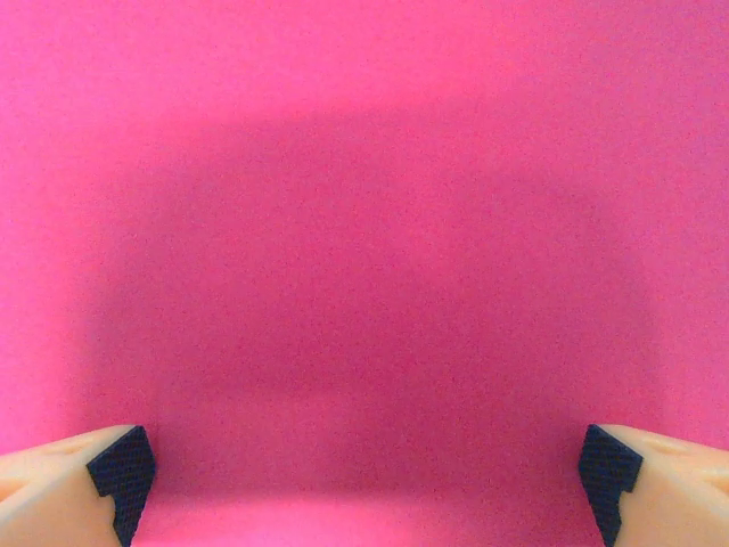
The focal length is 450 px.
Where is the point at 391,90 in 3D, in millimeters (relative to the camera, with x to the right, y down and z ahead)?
(6, -40, 94)

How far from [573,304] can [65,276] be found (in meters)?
0.11

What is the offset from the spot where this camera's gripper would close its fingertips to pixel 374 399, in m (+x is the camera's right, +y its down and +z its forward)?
(0.001, -0.010, 0.001)

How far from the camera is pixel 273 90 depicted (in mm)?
95

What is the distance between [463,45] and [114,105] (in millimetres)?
75

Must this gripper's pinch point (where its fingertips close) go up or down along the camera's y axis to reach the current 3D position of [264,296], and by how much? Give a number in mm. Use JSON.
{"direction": "up", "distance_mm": 31}

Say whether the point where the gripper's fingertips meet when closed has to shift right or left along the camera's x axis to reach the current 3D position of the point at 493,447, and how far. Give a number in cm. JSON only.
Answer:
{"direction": "right", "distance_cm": 2.7}

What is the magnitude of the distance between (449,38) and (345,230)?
46 mm

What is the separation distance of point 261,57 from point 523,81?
5.6 cm

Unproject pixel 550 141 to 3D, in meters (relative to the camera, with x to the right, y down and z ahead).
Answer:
(0.039, -0.029, 0.094)

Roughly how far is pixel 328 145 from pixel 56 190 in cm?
5.9

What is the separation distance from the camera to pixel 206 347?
0.10m

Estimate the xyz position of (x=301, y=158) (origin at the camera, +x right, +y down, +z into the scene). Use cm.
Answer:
(-1.3, -2.5, 9.5)

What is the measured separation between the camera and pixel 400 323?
9.4 centimetres

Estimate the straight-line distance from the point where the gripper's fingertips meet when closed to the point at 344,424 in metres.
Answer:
0.007

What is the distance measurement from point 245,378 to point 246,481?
2.2cm

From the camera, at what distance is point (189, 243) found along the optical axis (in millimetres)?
95

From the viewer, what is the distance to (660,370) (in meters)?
0.09

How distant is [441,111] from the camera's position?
0.09 meters

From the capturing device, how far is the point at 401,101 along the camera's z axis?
0.09 m

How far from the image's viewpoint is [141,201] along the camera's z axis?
9.5 centimetres

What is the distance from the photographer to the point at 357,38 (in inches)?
3.70
